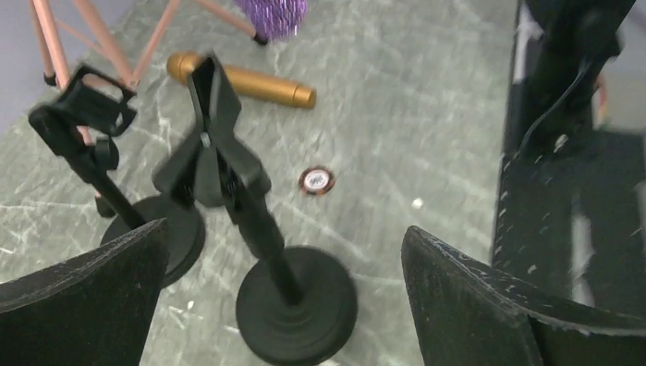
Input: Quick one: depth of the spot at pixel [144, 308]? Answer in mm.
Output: Depth: 124mm.
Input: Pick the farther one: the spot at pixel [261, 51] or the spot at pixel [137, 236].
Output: The spot at pixel [261, 51] is farther.
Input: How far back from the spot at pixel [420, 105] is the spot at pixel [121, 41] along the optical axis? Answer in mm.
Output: Something like 210mm.
